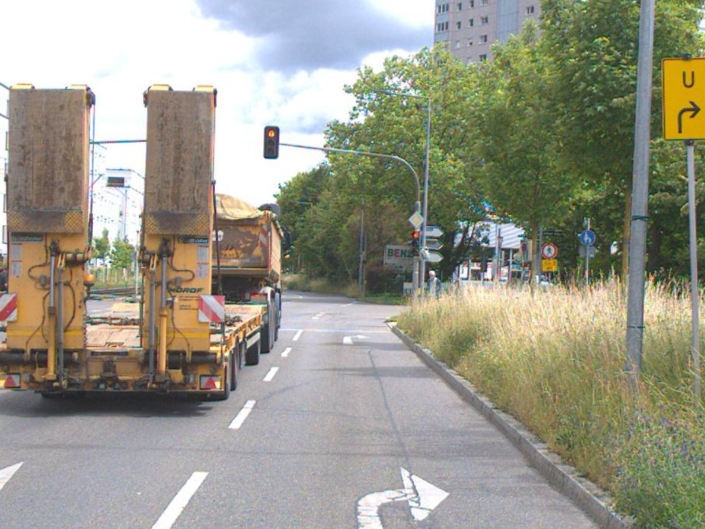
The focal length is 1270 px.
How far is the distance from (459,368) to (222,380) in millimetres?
6383

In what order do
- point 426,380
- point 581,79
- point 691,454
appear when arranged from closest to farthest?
point 691,454 < point 426,380 < point 581,79

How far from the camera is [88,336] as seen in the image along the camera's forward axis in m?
14.5

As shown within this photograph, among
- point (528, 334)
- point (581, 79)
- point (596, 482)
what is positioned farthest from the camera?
point (581, 79)

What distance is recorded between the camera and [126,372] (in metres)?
14.1

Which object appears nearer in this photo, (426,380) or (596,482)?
(596,482)

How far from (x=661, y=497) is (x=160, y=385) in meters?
8.29

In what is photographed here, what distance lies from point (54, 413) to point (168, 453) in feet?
12.1

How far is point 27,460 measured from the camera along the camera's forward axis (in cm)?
1068

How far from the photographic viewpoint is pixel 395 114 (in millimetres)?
77212

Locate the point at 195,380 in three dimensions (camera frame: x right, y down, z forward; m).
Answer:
(-1.73, 1.23, 14.10)

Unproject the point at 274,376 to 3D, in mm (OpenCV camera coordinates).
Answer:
(-1203, 1641, 19534)

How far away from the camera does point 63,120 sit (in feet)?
45.5

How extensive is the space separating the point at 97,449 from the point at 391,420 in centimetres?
383

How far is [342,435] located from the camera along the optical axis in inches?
496

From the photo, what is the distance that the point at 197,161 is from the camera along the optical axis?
45.4 ft

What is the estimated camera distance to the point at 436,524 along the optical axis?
8.21 meters

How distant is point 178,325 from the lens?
13924 mm

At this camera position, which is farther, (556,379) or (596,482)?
(556,379)

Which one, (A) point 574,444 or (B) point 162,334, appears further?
(B) point 162,334

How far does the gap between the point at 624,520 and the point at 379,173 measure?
7146 centimetres

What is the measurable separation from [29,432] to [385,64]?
67.5 metres

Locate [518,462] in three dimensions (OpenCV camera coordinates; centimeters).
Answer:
(143, 162, 1085)
